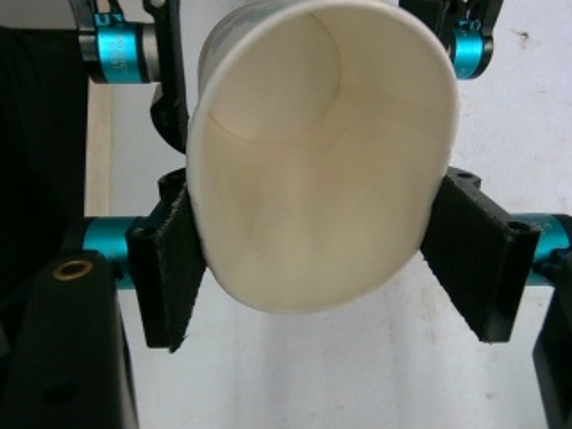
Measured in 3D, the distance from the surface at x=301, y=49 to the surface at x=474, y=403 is 19.4 cm.
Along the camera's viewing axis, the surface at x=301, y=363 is 19.4 cm out.
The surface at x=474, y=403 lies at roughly 20.2 cm from the camera.
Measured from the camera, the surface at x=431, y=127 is 9.4 cm away.
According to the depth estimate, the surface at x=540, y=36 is 25.9 cm from the camera.
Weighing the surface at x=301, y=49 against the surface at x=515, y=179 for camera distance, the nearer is the surface at x=301, y=49.
